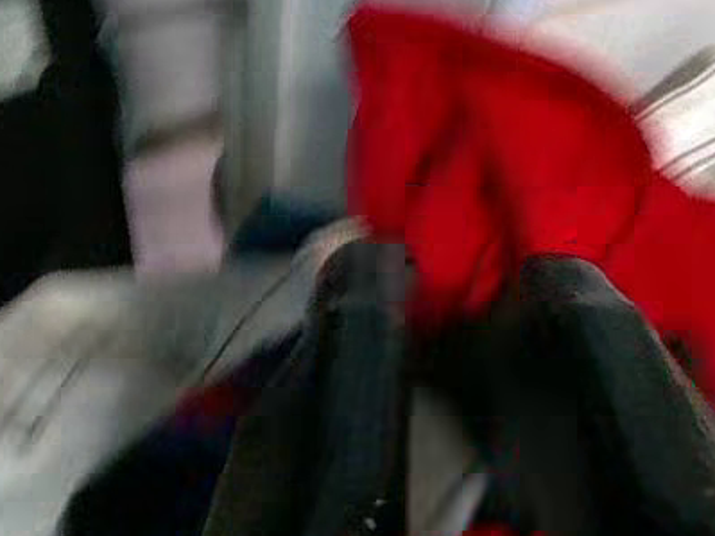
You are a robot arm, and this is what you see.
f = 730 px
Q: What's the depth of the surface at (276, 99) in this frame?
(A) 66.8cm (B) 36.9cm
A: B
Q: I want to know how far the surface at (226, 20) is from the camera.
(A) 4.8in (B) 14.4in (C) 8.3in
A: B
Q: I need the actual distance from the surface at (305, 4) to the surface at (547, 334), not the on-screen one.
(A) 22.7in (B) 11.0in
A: B
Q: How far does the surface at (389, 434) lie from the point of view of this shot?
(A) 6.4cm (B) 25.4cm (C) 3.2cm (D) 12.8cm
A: A
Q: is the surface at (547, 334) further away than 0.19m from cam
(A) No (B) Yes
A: A
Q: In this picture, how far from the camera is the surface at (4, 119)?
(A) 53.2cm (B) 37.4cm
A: B
